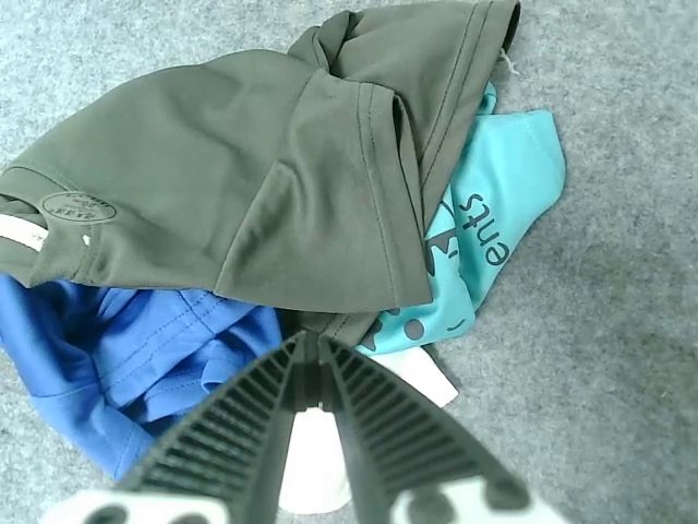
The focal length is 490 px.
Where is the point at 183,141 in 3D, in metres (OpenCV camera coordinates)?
(-0.085, -0.064, 0.258)

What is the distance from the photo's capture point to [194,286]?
212 millimetres

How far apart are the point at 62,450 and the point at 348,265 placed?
220mm

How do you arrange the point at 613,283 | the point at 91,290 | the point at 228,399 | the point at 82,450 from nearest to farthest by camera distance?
the point at 228,399
the point at 82,450
the point at 91,290
the point at 613,283

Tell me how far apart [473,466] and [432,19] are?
236mm

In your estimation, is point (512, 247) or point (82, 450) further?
point (512, 247)

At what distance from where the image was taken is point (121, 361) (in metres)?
0.231

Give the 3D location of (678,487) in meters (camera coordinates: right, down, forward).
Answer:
(0.172, 0.116, 0.254)

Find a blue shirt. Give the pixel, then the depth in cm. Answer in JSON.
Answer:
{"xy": [120, 349], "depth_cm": 23.2}

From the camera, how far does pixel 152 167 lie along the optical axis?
0.820ft

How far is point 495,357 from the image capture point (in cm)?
27.5

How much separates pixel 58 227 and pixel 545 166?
0.241m

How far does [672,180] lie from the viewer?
27.4 cm

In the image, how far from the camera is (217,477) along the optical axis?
8.5 centimetres

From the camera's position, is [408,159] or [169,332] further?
[408,159]

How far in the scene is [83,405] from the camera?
219 mm

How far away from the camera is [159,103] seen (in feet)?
0.854

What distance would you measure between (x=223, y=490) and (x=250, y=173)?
0.644ft
